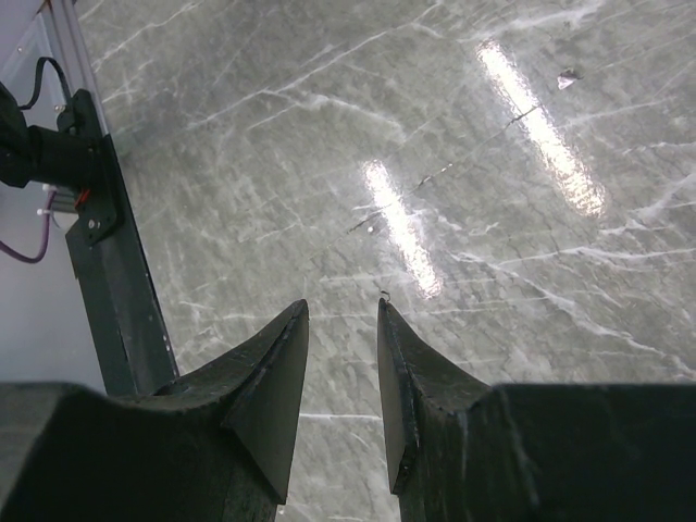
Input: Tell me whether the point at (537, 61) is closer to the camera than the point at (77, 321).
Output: yes
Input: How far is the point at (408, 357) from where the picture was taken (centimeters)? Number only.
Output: 9.5
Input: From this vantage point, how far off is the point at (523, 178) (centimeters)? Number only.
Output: 27.1
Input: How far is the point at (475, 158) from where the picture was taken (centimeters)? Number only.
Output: 28.7
